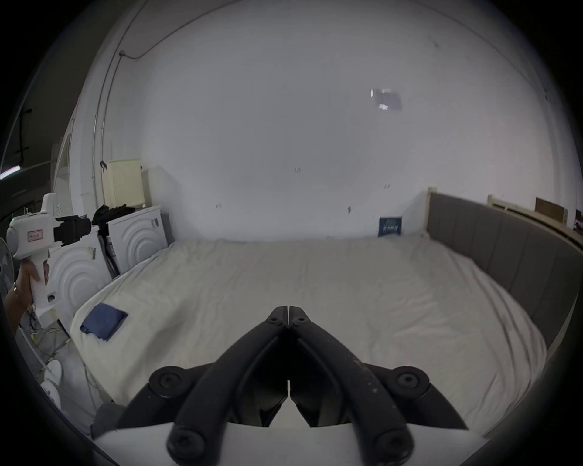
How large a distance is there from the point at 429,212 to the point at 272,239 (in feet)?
3.78

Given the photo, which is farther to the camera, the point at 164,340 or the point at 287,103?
the point at 287,103

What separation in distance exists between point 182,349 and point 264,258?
61.9 centimetres

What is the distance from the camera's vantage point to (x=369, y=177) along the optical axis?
1.05m

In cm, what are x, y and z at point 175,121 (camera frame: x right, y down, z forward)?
(-104.6, -100.2, 109.6)

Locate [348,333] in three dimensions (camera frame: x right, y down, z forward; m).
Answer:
(0.153, 0.270, 0.400)

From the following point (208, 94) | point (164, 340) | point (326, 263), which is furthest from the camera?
point (208, 94)

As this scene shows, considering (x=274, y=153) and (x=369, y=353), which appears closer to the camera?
(x=369, y=353)

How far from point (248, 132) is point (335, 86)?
704mm

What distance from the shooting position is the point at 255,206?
4.029ft

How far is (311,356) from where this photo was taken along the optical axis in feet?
0.20

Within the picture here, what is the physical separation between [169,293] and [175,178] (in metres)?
1.14

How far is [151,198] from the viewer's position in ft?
4.51

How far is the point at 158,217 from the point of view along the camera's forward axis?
1.24 metres

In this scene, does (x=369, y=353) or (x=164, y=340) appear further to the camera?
(x=164, y=340)

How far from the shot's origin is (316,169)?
1088 millimetres

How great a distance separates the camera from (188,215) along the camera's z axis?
135.2cm

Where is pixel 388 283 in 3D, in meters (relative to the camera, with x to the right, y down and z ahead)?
(0.365, 0.189, 0.571)

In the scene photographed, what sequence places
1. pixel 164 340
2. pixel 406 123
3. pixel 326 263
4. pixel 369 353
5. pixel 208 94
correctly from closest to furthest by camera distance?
1. pixel 369 353
2. pixel 164 340
3. pixel 326 263
4. pixel 406 123
5. pixel 208 94

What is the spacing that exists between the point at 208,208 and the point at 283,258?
0.83 metres

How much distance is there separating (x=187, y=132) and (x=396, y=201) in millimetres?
1739

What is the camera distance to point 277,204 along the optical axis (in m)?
1.20

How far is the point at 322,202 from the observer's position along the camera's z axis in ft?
3.77
